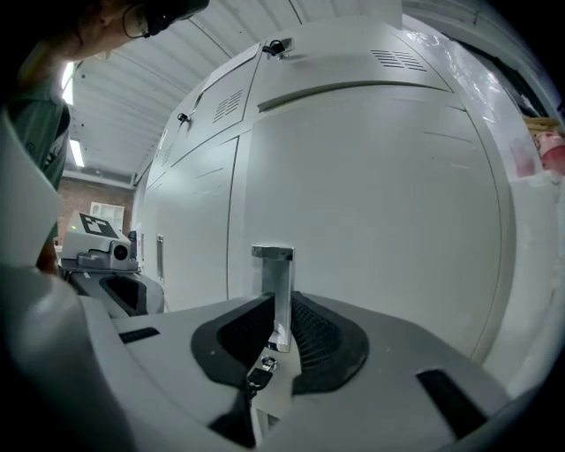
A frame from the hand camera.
Where along the depth axis is the spot at pixel 281,123, counting from the camera? Use centimeters. 12.8 centimeters
At what distance from the camera does the pale grey metal locker door at pixel 379,220 appear? Use centimeters. 8.4 centimeters
Who's farther from the camera here, the spot at pixel 278,274 or the spot at pixel 180,132? the spot at pixel 180,132
Which is nearer in depth, the spot at pixel 321,146 or the spot at pixel 380,171? the spot at pixel 380,171
